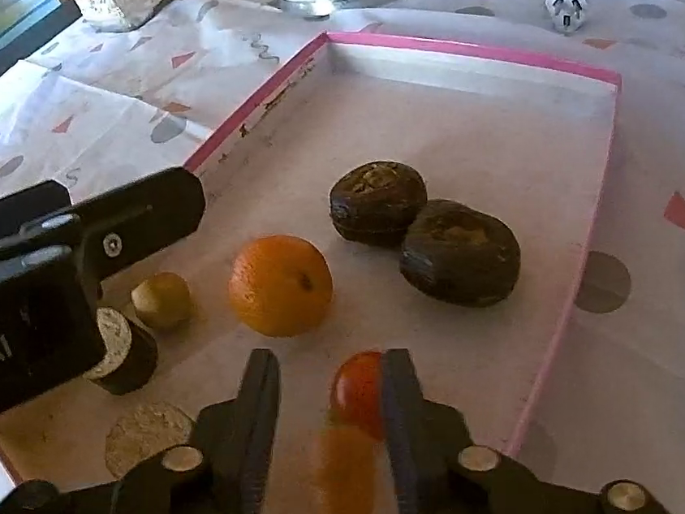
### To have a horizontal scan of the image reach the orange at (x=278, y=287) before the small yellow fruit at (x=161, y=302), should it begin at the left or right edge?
right

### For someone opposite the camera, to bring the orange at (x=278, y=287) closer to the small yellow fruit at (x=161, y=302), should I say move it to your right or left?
right

